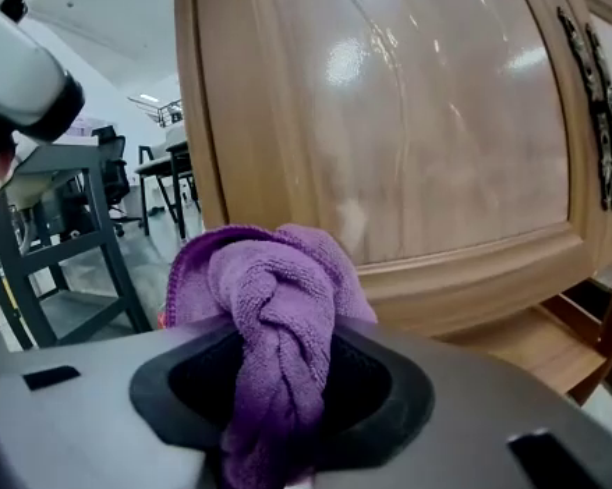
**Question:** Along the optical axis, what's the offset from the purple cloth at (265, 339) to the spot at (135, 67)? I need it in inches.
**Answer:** 142 inches

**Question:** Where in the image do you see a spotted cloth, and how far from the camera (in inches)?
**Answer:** No spotted cloth in view, so I can't say.

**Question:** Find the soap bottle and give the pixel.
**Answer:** I don't see a soap bottle.

